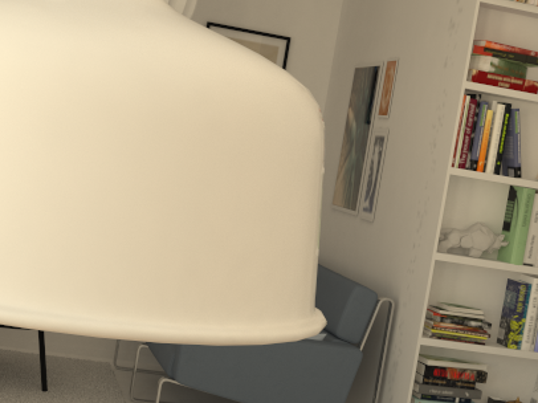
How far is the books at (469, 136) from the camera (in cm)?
493.0
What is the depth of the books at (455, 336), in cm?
497.7
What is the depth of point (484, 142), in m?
4.930
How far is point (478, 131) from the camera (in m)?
4.926
